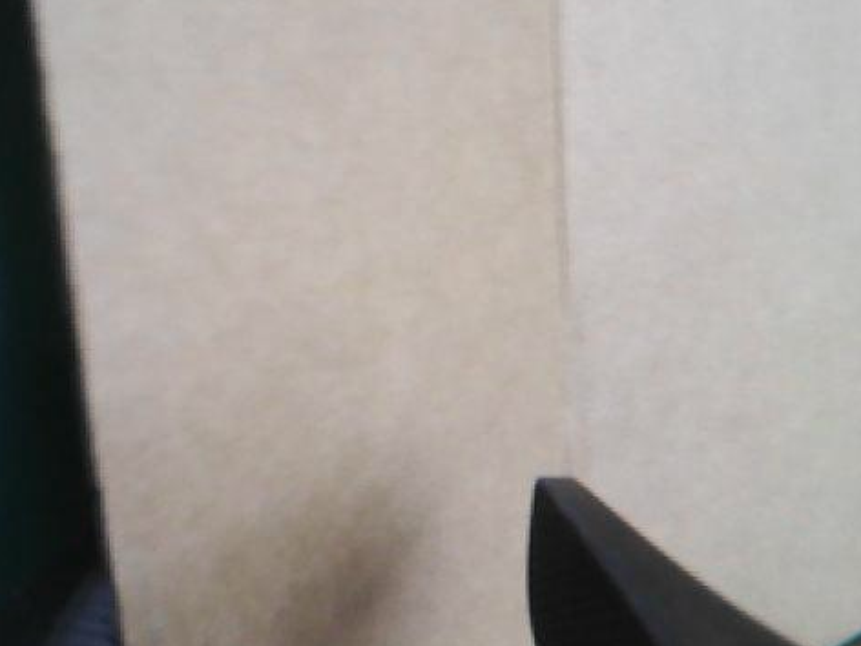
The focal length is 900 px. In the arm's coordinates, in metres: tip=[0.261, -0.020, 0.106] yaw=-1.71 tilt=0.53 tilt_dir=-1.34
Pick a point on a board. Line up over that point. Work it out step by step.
Board: pixel (309, 289)
Spot straight below the gripper: (344, 550)
Offset right in the picture ~ -0.003 m
Offset up in the picture ~ 0.035 m
Picture right, in the arm's axes = (cos(yaw), sin(yaw)) = (cos(-1.71), sin(-1.71)) = (-0.139, -0.990)
Picture up, in the arm's axes = (-sin(yaw), cos(yaw)) = (0.990, -0.139)
Move = offset right * picture right + offset up * picture up = -0.003 * (-0.139, -0.990) + 0.035 * (0.990, -0.139) = (0.035, -0.002) m
Goal = tip + move = (0.261, -0.020) + (0.035, -0.002) = (0.296, -0.022) m
Distance to move = sqrt(0.035**2 + (-0.002)**2) = 0.035 m
Lined up to begin with (within 0.02 m)? 0.035 >= 0.02, so no
